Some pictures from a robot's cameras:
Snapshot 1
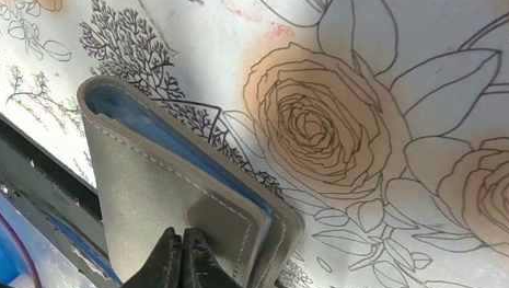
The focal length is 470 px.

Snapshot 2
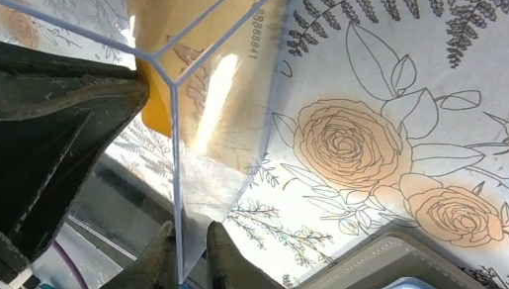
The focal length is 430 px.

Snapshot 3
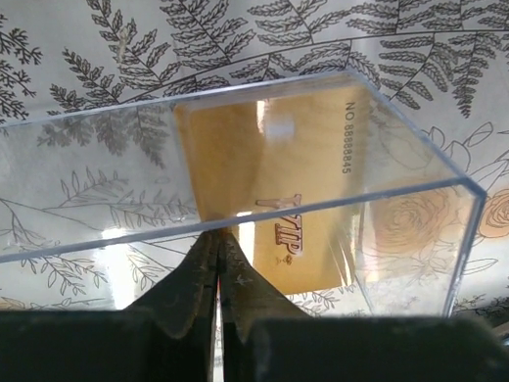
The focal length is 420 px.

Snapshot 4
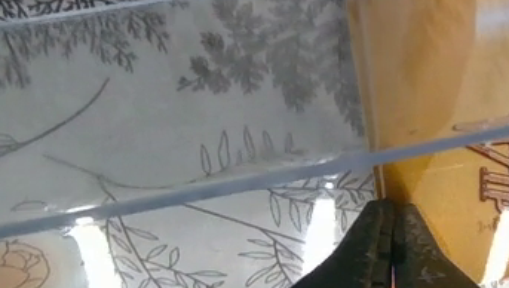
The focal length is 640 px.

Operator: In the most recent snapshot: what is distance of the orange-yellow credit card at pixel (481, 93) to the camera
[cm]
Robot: approximately 13.1 centimetres
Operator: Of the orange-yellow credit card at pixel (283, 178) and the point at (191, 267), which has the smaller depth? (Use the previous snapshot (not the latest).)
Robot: the point at (191, 267)
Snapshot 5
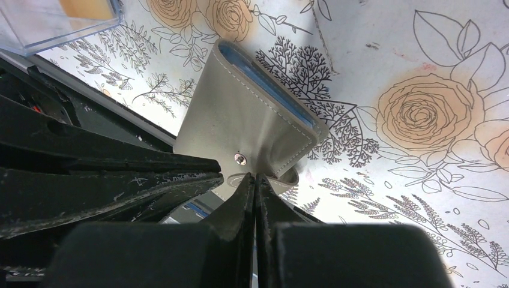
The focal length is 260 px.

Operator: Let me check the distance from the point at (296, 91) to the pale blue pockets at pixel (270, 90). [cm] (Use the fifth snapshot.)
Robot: approximately 1.6 centimetres
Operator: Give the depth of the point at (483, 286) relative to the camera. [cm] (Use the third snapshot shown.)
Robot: approximately 20.4 centimetres
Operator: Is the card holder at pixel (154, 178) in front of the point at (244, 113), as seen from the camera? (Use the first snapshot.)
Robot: no
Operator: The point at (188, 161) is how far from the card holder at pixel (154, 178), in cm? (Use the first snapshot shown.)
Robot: approximately 1.4 centimetres
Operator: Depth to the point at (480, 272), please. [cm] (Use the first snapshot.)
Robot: approximately 9.9 centimetres
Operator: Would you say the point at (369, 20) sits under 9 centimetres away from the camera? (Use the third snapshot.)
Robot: no
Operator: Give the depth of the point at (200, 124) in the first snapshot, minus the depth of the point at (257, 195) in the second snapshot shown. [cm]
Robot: -6.3 centimetres
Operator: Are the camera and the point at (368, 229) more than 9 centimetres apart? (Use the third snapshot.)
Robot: yes
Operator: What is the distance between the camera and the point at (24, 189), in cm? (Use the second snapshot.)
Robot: approximately 12.0 centimetres
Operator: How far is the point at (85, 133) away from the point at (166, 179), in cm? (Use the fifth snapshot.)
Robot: approximately 3.8 centimetres
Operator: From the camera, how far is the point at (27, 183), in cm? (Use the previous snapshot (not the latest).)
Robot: approximately 14.8 centimetres
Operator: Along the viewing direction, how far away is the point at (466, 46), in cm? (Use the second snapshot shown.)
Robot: approximately 11.4 centimetres
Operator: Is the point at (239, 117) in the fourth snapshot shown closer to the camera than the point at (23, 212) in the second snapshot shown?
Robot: no
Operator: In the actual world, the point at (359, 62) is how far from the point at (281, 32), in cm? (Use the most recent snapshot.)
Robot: approximately 4.0 centimetres
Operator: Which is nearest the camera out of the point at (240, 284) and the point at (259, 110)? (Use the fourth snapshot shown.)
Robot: the point at (259, 110)
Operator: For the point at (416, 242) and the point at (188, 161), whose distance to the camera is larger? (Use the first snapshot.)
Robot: the point at (188, 161)
